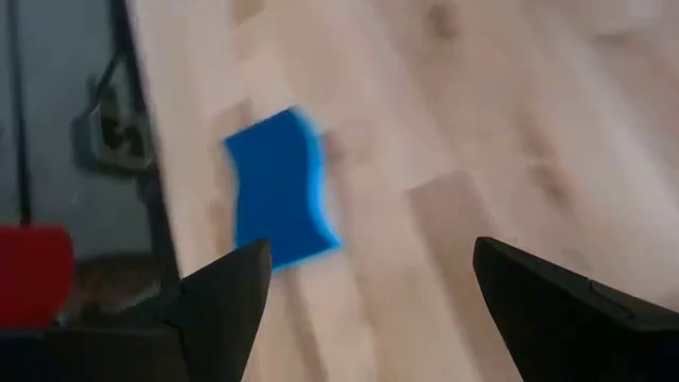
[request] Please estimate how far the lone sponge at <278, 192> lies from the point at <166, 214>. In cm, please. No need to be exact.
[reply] 11 centimetres.
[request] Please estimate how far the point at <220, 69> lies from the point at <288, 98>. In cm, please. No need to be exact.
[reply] 8 centimetres.
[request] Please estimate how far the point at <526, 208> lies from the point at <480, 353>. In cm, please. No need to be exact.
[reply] 9 centimetres.
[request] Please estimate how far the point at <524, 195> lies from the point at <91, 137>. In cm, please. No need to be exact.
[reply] 30 centimetres.
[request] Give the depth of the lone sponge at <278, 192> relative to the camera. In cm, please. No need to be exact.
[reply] 24 centimetres.
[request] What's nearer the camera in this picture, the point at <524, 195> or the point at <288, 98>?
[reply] The point at <524, 195>.
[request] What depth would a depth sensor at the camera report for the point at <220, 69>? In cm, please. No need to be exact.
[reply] 29 centimetres.
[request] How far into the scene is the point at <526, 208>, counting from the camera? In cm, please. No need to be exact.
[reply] 20 centimetres.
